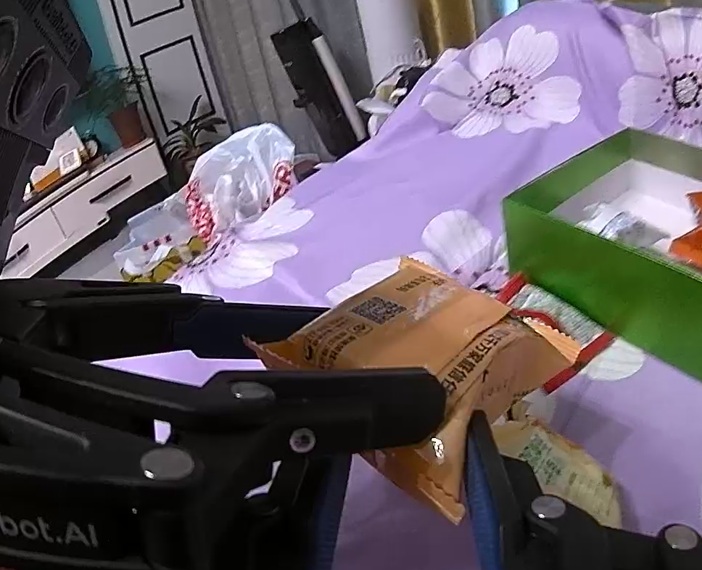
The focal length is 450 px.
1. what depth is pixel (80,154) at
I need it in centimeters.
184.7
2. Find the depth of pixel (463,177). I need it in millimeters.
474
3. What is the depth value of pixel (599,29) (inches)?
18.9
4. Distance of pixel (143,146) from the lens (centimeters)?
194.6
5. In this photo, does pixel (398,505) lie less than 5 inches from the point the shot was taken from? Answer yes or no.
no
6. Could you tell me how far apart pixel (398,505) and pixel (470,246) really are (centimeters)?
23.4
